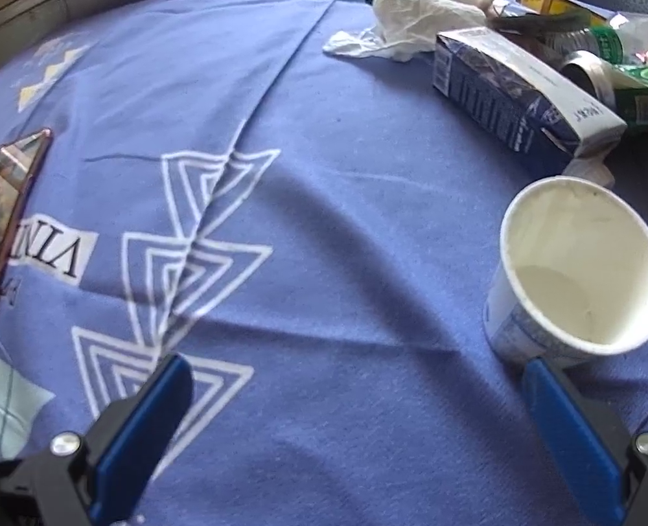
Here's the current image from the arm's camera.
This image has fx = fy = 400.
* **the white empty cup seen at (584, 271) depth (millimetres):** 148
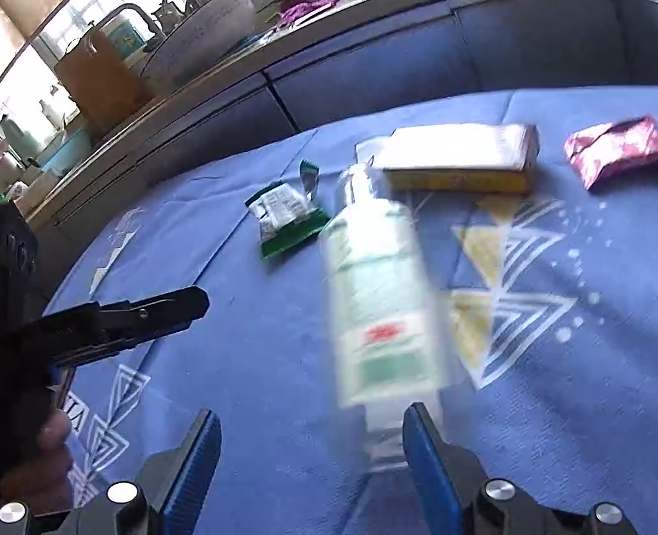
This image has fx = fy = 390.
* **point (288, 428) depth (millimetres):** 217
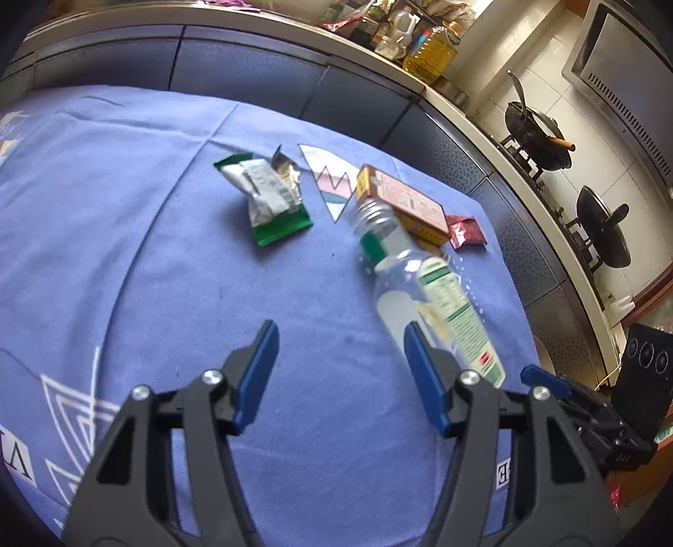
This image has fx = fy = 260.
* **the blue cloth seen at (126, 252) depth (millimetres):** 136
